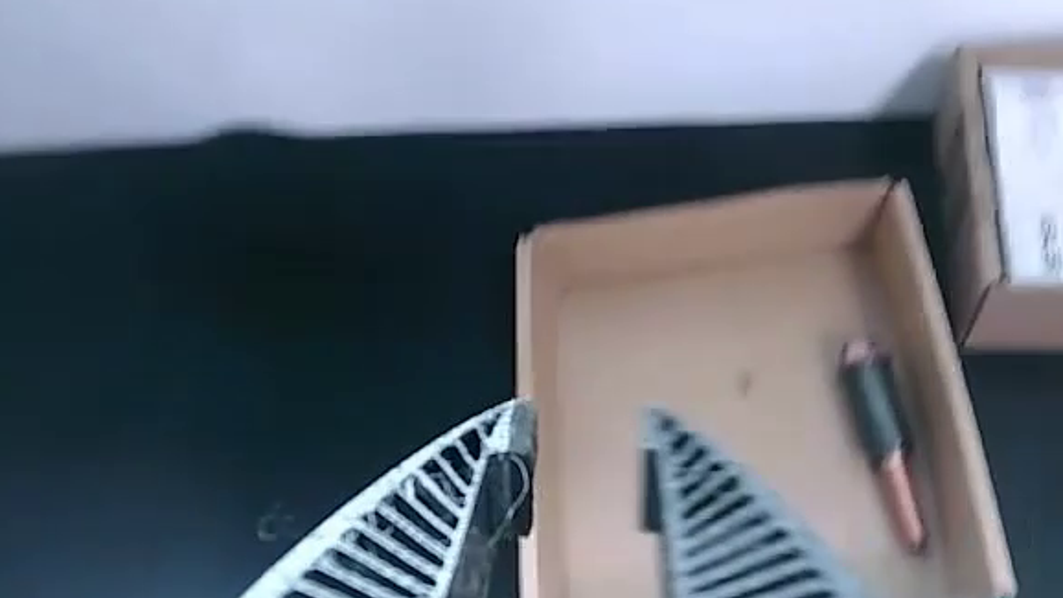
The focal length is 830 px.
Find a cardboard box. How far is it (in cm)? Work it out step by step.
Pixel: (1045, 155)
Opposite edges: (1047, 43), (1047, 348)
Apparent size = 348 − 43 = 305 px
True size ≈ 12.4 cm
Distance = focal length × true size ÷ apparent size = 830 × 12.4 ÷ 305 = 33.7 cm
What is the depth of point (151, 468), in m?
0.378
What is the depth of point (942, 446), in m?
0.283
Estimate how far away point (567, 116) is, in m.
0.415
